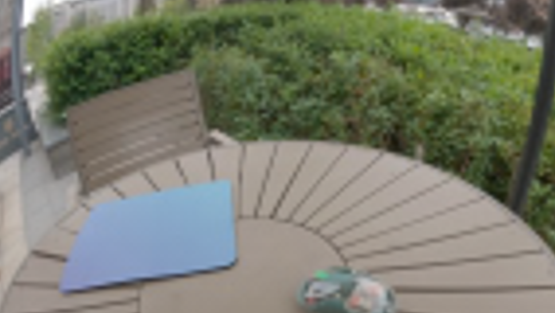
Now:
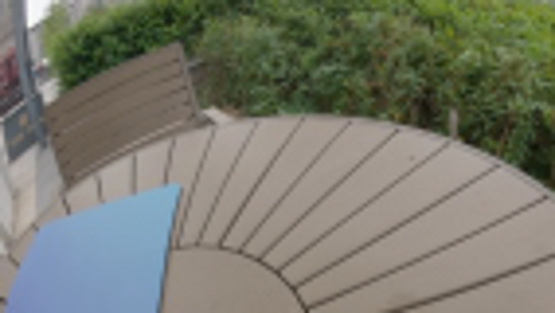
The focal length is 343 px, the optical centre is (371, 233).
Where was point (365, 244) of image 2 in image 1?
[369, 218]
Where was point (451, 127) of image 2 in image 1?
[417, 160]
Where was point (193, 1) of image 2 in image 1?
[181, 26]
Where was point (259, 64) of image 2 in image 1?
[244, 94]
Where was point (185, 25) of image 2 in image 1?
[173, 49]
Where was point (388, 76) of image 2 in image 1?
[363, 112]
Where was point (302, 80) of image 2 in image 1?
[283, 112]
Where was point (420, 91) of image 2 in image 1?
[390, 127]
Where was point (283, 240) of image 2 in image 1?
[316, 214]
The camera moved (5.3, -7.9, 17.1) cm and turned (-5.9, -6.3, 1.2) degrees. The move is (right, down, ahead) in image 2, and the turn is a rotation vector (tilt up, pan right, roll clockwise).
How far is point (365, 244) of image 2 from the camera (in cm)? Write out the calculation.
Match in image 1: (369, 218)
Lens distortion: small
Corrected for the turn = (369, 218) rotated by (5.9, 6.3, -1.2) degrees = (406, 182)
Shift in y = 182 - 244 = -62 px
Pixels from centre = 182 - 233 = -51 px
Depth = (focal length · move down - pixels from centre · move ahead) / shift = (343 · (-7.9) - (-51) · 17.1) / (-62) = (-2709.7 - (-872.1)) / (-62) = -1837.6 / (-62) = 29.6 cm
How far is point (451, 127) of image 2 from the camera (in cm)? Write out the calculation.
Match in image 1: (417, 160)
Lens distortion: too large to triangulate
Depth ≈ 155.1 cm
